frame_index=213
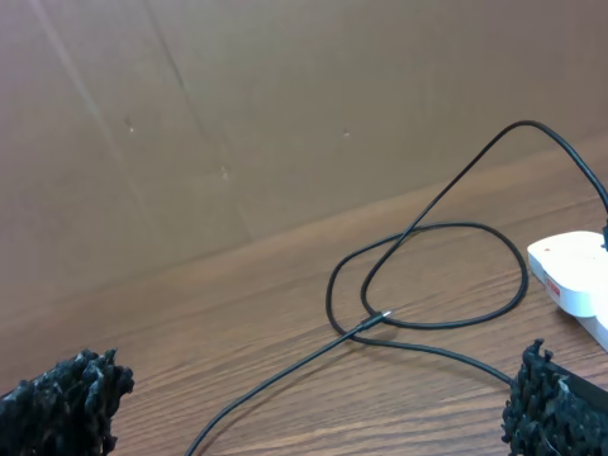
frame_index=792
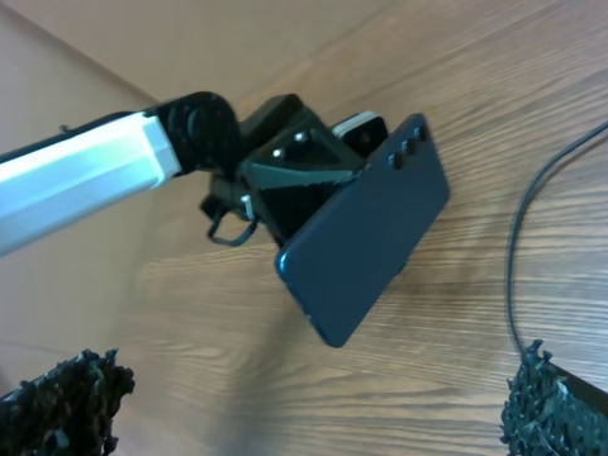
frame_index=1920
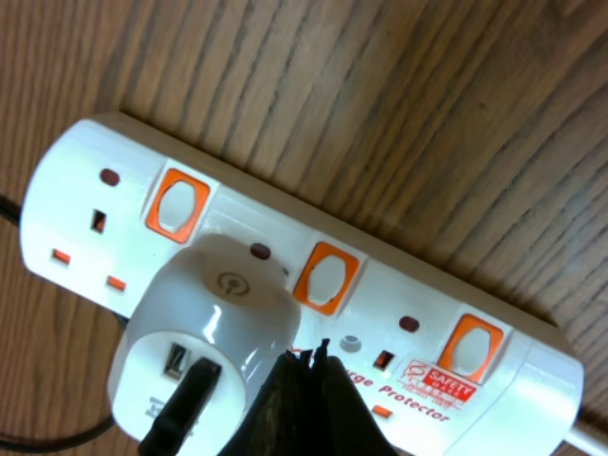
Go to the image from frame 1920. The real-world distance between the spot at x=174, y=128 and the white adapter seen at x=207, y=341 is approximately 0.081 m.
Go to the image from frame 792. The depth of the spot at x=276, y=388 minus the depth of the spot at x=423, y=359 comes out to 0.129 m.
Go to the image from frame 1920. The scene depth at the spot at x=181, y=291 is 0.110 m.
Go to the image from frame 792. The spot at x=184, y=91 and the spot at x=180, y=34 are 0.185 m apart.
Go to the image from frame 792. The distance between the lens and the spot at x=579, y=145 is 0.329 m.
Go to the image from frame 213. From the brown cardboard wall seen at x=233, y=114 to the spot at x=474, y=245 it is 0.365 m.
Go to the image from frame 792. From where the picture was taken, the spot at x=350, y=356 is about 0.429 m away.
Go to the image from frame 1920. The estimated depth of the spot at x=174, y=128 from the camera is 0.150 m.
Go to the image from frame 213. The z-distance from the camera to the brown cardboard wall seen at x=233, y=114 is 0.583 m.
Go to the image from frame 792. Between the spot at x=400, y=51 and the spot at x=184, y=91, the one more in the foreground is the spot at x=400, y=51.
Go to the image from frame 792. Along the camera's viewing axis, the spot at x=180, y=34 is 0.799 m out.
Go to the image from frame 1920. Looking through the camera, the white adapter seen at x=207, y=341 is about 0.108 m away.
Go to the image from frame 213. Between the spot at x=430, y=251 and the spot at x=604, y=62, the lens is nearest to the spot at x=430, y=251.
